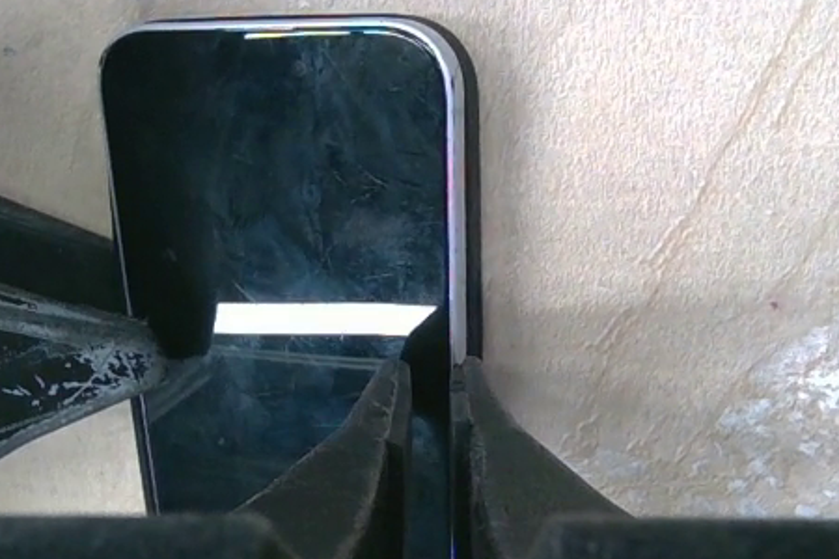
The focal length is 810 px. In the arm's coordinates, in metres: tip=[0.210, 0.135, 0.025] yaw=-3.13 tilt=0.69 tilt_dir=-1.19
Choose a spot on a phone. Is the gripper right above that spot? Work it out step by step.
Phone: at (288, 120)
Spot straight below the gripper: (458, 339)
Gap right in the picture ≈ -0.027 m
Gap up in the picture ≈ 0.045 m
Picture right, in the arm's axes = (cos(yaw), sin(yaw)) = (cos(-3.13), sin(-3.13)) = (-1.000, -0.012)
Picture up, in the arm's axes = (-sin(yaw), cos(yaw)) = (0.012, -1.000)
Move = gap right × picture right + gap up × picture up = -0.027 × (-1.000, -0.012) + 0.045 × (0.012, -1.000) = (0.028, -0.045) m
Target = tip + move = (0.210, 0.135) + (0.028, -0.045) = (0.238, 0.090) m
Length of the move = √(0.028² + (-0.045)²) = 0.053 m
Lined up (within 0.02 m)? 0.053 ≥ 0.02, so no
